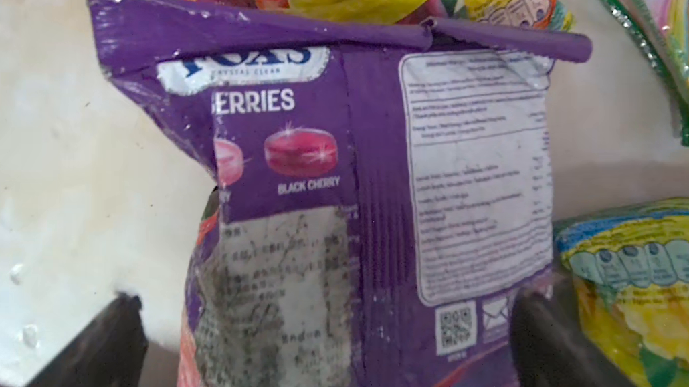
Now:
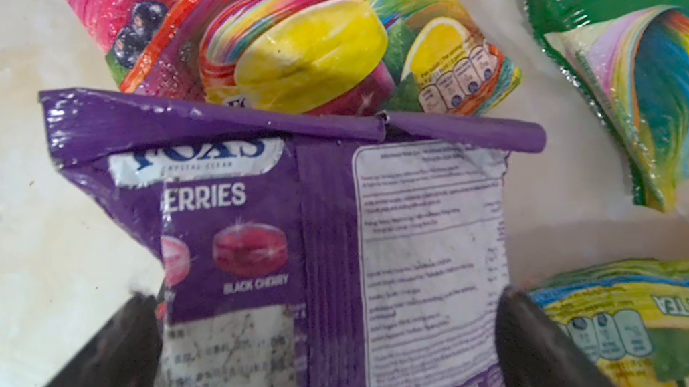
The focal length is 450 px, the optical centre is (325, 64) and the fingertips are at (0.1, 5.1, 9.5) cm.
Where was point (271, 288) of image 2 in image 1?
[323, 190]
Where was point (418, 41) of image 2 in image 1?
out of view
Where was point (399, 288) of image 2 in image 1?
[447, 192]
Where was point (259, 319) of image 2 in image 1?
[312, 219]
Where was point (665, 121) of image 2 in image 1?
out of view
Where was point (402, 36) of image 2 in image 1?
out of view
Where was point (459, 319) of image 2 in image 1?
[506, 224]
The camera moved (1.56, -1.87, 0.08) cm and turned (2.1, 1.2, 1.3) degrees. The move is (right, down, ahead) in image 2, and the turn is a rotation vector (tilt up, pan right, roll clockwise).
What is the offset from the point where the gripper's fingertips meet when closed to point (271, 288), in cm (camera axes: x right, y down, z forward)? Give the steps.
Match in image 1: (323, 190)
Lens distortion: small
Without the rotation = (323, 190) rotated by (-2.1, -1.2, -1.3) degrees = (317, 208)
Disparity in y = 208 - 288 = -80 px
Pixels from centre = 208 - 64 = 144 px
Depth = (focal length × move down - pixels from centre × move ahead) / disparity = (450 × (-1.87) - 144 × 0.08) / (-80) = (-841.5 - 11.52) / (-80) = -853.02 / (-80) = 10.7 cm
Right of the camera ≈ -1.3 cm
Down from the camera ≈ 5.0 cm
From the fingertips = (right, down, depth) - fingertips = (-1.3, 5.0, 10.7) - (0.1, 5.1, 9.5) = (-1.4, -0.1, 1.2) cm
Between the fingers? maybe
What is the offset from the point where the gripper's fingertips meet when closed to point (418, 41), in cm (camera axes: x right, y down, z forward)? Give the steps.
Match in image 1: out of view, so can't triangulate
Estimated depth ≈ 15.9 cm
Right of the camera = (x - centre x) × depth / focal length = (418 - 325) × 15.9 / 450 = 3.3 cm
Down from the camera = (y - centre y) × depth / focal length = (41 - 64) × 15.9 / 450 = -0.8 cm
From the fingertips = (right, down, depth) - fingertips = (3.3, -0.8, 15.9) - (0.1, 5.1, 9.5) = (3.2, -5.9, 6.4) cm
Between the fingers? no
